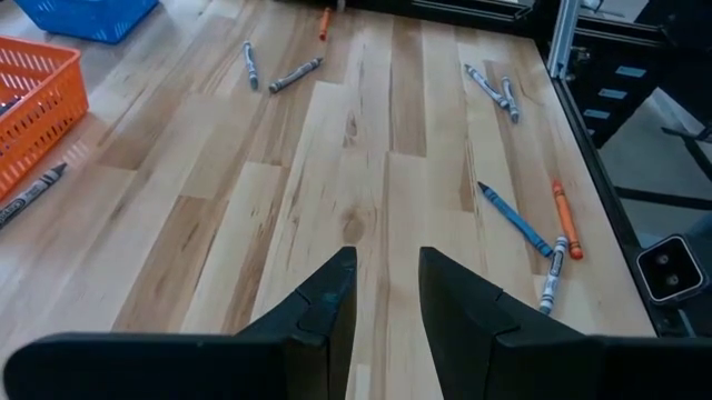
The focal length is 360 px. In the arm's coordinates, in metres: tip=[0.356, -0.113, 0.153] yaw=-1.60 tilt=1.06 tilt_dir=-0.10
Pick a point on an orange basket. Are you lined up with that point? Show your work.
Orange basket: pixel (50, 78)
Spot straight below the gripper: (343, 393)
Error right in the image ≈ -0.255 m
Error up in the image ≈ 0.215 m
Image right, in the arm's axes = (cos(yaw), sin(yaw)) = (cos(-1.60), sin(-1.60)) = (-0.029, -1.000)
Image up, in the arm's axes = (-sin(yaw), cos(yaw)) = (1.000, -0.029)
Move = error right · image right + error up · image up = -0.255 · (-0.029, -1.000) + 0.215 · (1.000, -0.029) = (0.222, 0.249) m
Target = tip + move = (0.356, -0.113) + (0.222, 0.249) = (0.578, 0.136) m
Distance to move = √(0.222² + 0.249²) = 0.334 m
Lined up (within 0.02 m)? 0.334 ≥ 0.02, so no
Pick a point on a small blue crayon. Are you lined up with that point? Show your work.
Small blue crayon: pixel (510, 215)
Spot straight below the gripper: (343, 393)
Error right in the image ≈ 0.151 m
Error up in the image ≈ 0.151 m
Image right, in the arm's axes = (cos(yaw), sin(yaw)) = (cos(-1.60), sin(-1.60)) = (-0.029, -1.000)
Image up, in the arm's axes = (-sin(yaw), cos(yaw)) = (1.000, -0.029)
Move = error right · image right + error up · image up = 0.151 · (-0.029, -1.000) + 0.151 · (1.000, -0.029) = (0.147, -0.155) m
Target = tip + move = (0.356, -0.113) + (0.147, -0.155) = (0.503, -0.268) m
Distance to move = √(0.147² + (-0.155)²) = 0.214 m
Lined up (within 0.02 m)? 0.214 ≥ 0.02, so no
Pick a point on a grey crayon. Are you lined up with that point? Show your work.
Grey crayon: pixel (283, 82)
Spot straight below the gripper: (343, 393)
Error right in the image ≈ -0.079 m
Error up in the image ≈ 0.316 m
Image right, in the arm's axes = (cos(yaw), sin(yaw)) = (cos(-1.60), sin(-1.60)) = (-0.029, -1.000)
Image up, in the arm's axes = (-sin(yaw), cos(yaw)) = (1.000, -0.029)
Move = error right · image right + error up · image up = -0.079 · (-0.029, -1.000) + 0.316 · (1.000, -0.029) = (0.318, 0.070) m
Target = tip + move = (0.356, -0.113) + (0.318, 0.070) = (0.674, -0.043) m
Distance to move = √(0.318² + 0.070²) = 0.326 m
Lined up (within 0.02 m)? 0.326 ≥ 0.02, so no
